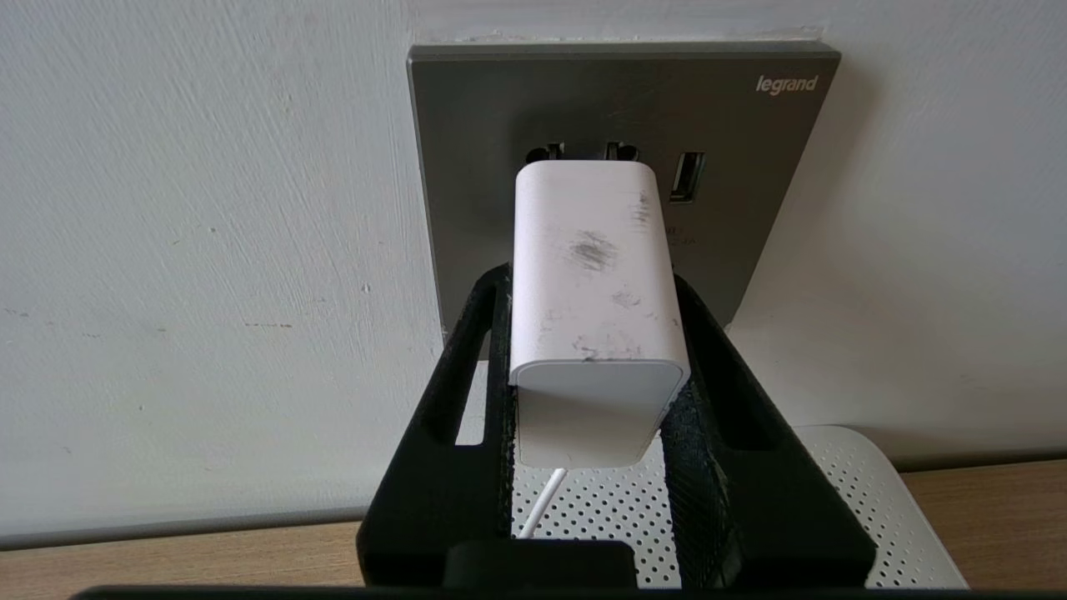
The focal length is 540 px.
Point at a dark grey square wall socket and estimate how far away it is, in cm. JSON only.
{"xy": [702, 109], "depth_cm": 11.3}
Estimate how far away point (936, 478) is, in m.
0.257
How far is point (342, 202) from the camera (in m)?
0.134
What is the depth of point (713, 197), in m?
0.129
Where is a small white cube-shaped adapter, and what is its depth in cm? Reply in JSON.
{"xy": [598, 373], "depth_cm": 8.0}
